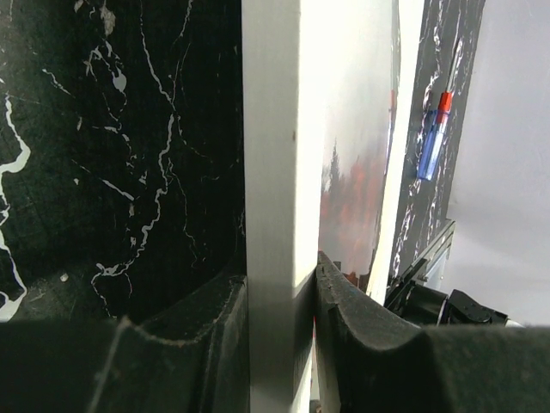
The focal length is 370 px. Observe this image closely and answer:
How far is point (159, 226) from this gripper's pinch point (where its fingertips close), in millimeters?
69

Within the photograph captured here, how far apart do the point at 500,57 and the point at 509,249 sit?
370mm

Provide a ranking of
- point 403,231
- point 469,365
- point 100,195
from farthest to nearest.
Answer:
point 403,231, point 100,195, point 469,365

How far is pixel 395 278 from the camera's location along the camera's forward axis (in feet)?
1.765

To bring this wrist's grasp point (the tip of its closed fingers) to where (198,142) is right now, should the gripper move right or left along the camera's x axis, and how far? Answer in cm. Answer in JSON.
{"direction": "left", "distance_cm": 4.2}

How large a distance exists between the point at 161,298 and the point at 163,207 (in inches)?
1.92

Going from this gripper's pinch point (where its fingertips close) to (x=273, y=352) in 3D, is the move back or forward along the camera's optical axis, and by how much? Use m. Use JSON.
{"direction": "back", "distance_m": 0.034}

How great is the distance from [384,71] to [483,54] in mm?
457

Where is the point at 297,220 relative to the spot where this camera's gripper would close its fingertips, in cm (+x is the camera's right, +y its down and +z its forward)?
(0.3, -1.5, -4.7)

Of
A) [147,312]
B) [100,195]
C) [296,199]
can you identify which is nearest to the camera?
[296,199]

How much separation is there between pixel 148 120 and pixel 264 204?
0.090 meters

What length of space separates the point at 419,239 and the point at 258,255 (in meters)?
0.549

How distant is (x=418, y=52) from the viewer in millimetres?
406

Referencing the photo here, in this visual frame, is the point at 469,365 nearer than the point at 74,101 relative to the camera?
Yes

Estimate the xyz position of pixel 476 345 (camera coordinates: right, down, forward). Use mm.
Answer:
(18, 12, 32)

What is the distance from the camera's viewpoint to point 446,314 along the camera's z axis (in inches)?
20.83

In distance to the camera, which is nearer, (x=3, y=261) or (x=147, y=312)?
(x=3, y=261)

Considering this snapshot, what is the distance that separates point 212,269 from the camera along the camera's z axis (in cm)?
22.0

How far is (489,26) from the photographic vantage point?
2.082 ft

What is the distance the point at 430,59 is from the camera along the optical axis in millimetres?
441

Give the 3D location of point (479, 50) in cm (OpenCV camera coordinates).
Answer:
(36.9, -28.1, 65.3)

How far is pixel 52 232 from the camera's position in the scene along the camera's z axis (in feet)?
0.472

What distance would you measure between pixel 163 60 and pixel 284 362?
0.133m

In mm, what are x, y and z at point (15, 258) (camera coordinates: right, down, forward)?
(-93, 19, 135)

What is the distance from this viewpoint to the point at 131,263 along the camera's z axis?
174 mm

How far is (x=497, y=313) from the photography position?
0.506 metres

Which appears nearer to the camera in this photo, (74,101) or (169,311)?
(169,311)
